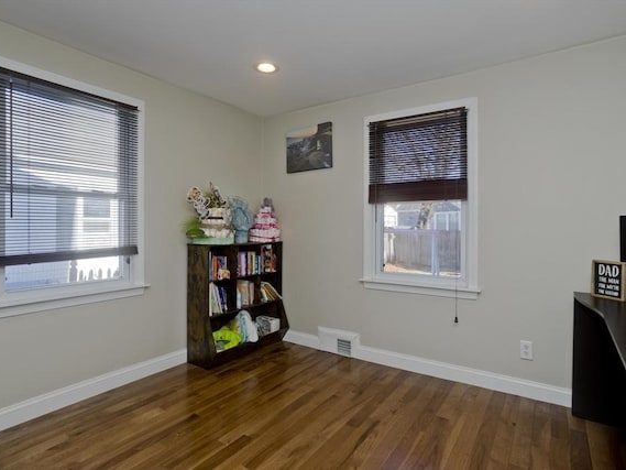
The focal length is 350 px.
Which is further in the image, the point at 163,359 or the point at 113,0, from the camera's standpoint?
the point at 163,359

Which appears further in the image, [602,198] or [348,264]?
[348,264]

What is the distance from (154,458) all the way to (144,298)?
1.38m

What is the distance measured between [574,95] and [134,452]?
3.55 metres

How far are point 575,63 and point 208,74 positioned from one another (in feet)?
8.90

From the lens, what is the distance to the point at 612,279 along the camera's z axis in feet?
6.90

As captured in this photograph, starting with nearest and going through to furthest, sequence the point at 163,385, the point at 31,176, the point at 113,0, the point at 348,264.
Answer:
the point at 113,0
the point at 31,176
the point at 163,385
the point at 348,264

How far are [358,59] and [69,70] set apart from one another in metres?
2.04

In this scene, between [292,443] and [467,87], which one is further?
[467,87]

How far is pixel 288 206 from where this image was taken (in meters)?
3.87

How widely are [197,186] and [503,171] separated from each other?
2.65 metres

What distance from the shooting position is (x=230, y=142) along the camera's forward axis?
12.2ft

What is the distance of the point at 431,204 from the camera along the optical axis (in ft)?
10.0

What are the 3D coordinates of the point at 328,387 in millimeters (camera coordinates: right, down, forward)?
(123, 1194, 2769)

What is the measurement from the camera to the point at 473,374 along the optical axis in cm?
277

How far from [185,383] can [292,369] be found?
87 centimetres

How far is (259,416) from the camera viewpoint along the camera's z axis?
2.35m

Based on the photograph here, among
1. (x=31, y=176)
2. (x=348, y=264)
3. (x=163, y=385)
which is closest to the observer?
(x=31, y=176)

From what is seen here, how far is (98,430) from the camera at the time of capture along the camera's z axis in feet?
7.28

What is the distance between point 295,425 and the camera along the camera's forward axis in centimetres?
225

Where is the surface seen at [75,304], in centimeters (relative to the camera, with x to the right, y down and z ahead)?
(-169, 49, 260)

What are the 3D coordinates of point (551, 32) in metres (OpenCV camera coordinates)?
(1.51, -1.28, 2.18)

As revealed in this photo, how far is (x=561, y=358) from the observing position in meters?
2.45
